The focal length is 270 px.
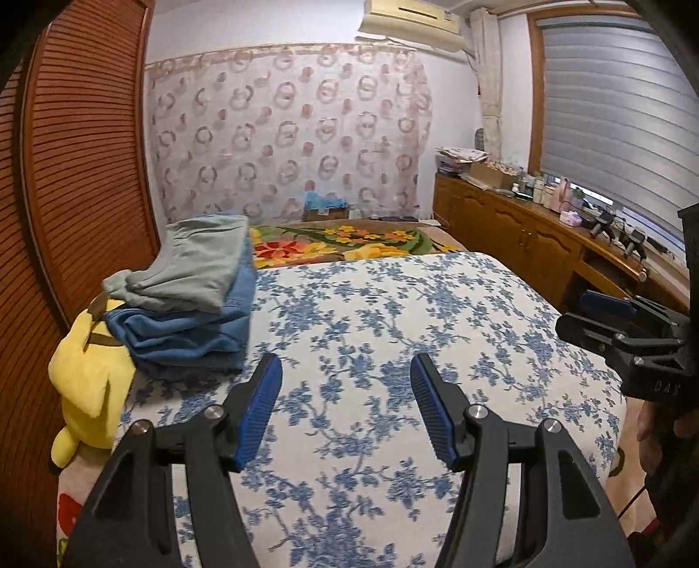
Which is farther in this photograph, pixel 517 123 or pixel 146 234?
pixel 517 123

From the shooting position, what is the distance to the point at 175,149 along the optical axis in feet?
5.09

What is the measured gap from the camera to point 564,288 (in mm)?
1065

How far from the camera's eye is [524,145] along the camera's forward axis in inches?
59.02

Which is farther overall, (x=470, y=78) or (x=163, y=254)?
(x=470, y=78)

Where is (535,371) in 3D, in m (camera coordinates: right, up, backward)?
(0.247, -0.107, -0.278)

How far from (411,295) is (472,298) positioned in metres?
0.11

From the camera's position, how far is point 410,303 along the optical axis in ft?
1.32

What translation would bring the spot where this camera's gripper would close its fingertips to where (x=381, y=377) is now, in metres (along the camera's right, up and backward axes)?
(0.038, -0.062, -0.154)

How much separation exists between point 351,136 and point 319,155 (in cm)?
29.8

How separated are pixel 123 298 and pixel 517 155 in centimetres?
235.2

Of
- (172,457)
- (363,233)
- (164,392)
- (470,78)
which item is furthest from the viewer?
(470,78)

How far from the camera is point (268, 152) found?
5.868 ft

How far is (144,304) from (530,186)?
2.11m

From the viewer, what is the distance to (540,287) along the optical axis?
123.8 cm

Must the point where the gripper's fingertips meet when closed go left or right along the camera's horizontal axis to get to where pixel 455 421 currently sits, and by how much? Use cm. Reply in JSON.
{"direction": "right", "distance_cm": 3.3}

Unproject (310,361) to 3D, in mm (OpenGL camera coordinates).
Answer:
(-43, -83, -302)

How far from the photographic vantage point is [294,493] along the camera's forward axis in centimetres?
17.1

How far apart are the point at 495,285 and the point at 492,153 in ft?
6.28

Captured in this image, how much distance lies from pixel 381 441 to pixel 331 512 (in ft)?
0.27

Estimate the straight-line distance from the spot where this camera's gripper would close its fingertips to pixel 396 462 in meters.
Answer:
0.14

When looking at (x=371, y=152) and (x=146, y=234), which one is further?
(x=371, y=152)

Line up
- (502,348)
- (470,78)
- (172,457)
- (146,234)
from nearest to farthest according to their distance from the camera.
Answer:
(172,457), (502,348), (146,234), (470,78)

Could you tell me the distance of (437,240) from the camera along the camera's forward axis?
4.481 ft

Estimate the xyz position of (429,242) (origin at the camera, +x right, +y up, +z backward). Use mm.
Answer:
(423, 246, -1337)

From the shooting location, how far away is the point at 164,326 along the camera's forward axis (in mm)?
223

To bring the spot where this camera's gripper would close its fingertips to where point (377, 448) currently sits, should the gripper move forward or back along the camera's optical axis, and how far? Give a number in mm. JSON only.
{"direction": "forward", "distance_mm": 81}
